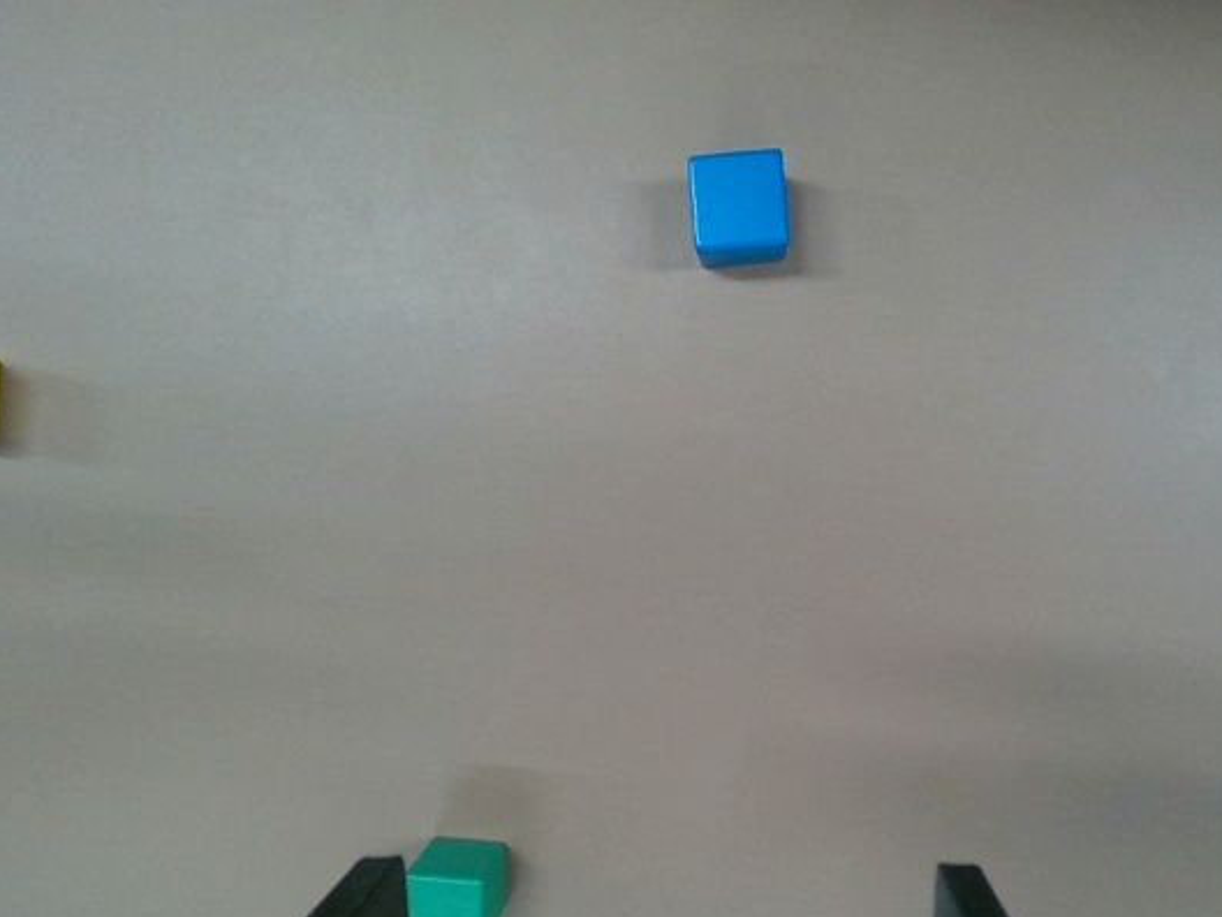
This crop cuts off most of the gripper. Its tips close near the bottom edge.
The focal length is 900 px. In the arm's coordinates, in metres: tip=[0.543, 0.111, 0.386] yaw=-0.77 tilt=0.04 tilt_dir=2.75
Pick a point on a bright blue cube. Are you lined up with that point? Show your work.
Bright blue cube: pixel (741, 209)
Going straight down, the gripper lands at: (741, 571)
Error right in the image ≈ 0.004 m
Error up in the image ≈ 0.201 m
Image right, in the arm's axes = (cos(yaw), sin(yaw)) = (cos(-0.77), sin(-0.77)) = (0.718, -0.696)
Image up, in the arm's axes = (-sin(yaw), cos(yaw)) = (0.696, 0.718)
Move = error right × image right + error up × image up = 0.004 × (0.718, -0.696) + 0.201 × (0.696, 0.718) = (0.143, 0.142) m
New position = tip + move = (0.543, 0.111) + (0.143, 0.142) = (0.686, 0.253) m
Length of the move = √(0.143² + 0.142²) = 0.202 m
Lined up (within 0.02 m)? 0.202 ≥ 0.02, so no
